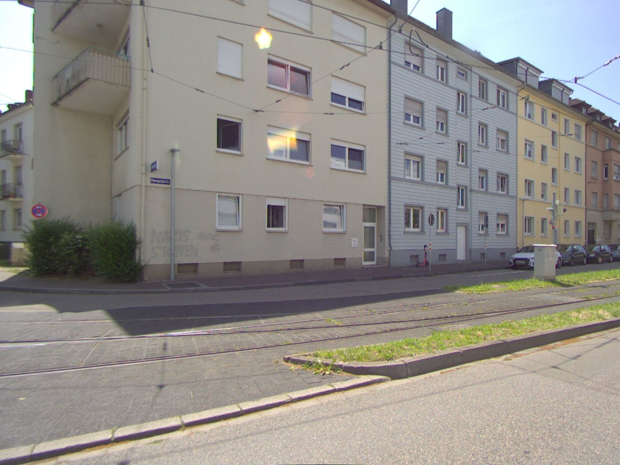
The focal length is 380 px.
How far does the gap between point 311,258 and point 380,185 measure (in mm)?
5904

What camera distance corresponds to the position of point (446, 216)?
79.2 feet

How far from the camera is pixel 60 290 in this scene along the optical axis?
1155 cm

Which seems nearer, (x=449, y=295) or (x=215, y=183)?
(x=449, y=295)

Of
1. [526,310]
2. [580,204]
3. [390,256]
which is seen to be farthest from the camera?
[580,204]

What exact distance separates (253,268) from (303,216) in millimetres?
3364

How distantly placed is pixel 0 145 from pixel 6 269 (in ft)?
60.2

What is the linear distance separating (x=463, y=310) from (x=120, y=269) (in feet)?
36.4

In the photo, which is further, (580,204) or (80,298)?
(580,204)

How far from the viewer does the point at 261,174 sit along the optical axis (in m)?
16.4

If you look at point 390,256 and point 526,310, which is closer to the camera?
point 526,310

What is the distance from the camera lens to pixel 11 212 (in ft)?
92.7

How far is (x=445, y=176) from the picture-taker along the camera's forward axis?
24197mm

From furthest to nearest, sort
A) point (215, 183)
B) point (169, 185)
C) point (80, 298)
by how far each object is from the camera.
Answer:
point (215, 183), point (169, 185), point (80, 298)

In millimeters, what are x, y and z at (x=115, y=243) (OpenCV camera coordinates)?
(-6614, 363, 13298)

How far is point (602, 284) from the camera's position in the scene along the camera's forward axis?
1292 cm

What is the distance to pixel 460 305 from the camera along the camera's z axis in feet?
28.8

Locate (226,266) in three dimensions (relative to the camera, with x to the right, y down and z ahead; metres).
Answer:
(-3.39, 1.34, 15.66)

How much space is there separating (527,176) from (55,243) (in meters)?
32.3

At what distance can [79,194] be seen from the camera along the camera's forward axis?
17.1 metres

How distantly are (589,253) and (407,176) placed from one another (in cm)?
1696

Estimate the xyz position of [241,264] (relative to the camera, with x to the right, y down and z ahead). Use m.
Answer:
(-2.81, 1.28, 15.93)

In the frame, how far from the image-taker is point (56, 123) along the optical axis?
1665cm
